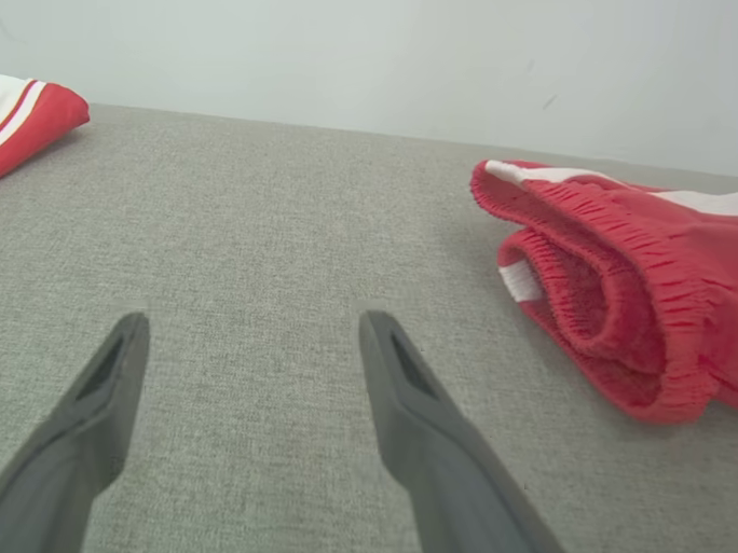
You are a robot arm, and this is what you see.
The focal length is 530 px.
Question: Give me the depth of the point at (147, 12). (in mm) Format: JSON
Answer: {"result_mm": 519}

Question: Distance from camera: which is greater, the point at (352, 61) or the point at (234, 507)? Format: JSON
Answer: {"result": "point at (352, 61)"}

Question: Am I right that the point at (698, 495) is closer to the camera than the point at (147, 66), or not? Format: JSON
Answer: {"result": true}

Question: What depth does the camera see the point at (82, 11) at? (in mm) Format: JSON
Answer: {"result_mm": 508}

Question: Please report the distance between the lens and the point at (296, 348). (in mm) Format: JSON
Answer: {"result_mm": 210}

